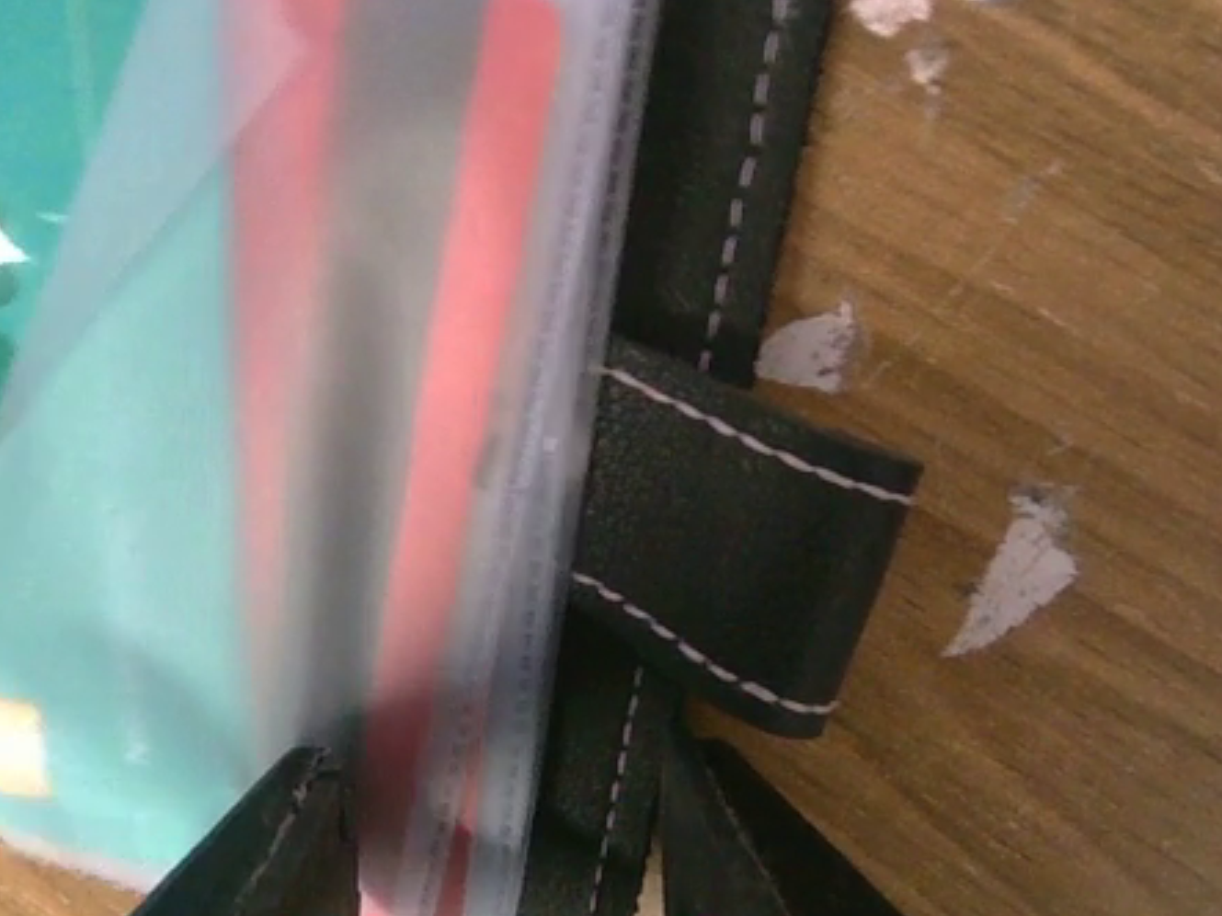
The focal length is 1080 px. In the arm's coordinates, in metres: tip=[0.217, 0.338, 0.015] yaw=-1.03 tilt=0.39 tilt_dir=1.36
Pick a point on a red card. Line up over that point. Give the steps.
Red card: pixel (500, 263)
Going straight down, the gripper lands at: (509, 803)
Error right in the image ≈ 0.003 m
Error up in the image ≈ 0.047 m
Image right, in the arm's axes = (cos(yaw), sin(yaw)) = (cos(-1.03), sin(-1.03)) = (0.515, -0.857)
Image up, in the arm's axes = (-sin(yaw), cos(yaw)) = (0.857, 0.515)
Move = error right * image right + error up * image up = 0.003 * (0.515, -0.857) + 0.047 * (0.857, 0.515) = (0.042, 0.022) m
Target = tip + move = (0.217, 0.338) + (0.042, 0.022) = (0.259, 0.360) m
Length of the move = sqrt(0.042^2 + 0.022^2) = 0.047 m
Lined up to begin with (within 0.02 m)? 0.047 >= 0.02, so no
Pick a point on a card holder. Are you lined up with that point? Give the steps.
Card holder: pixel (735, 73)
Going straight down, the gripper lands at: (509, 803)
Error right in the image ≈ 0.018 m
Error up in the image ≈ 0.061 m
Image right, in the arm's axes = (cos(yaw), sin(yaw)) = (cos(-1.03), sin(-1.03)) = (0.515, -0.857)
Image up, in the arm's axes = (-sin(yaw), cos(yaw)) = (0.857, 0.515)
Move = error right * image right + error up * image up = 0.018 * (0.515, -0.857) + 0.061 * (0.857, 0.515) = (0.062, 0.016) m
Target = tip + move = (0.217, 0.338) + (0.062, 0.016) = (0.279, 0.354) m
Length of the move = sqrt(0.062^2 + 0.016^2) = 0.064 m
Lined up (within 0.02 m)? 0.064 >= 0.02, so no
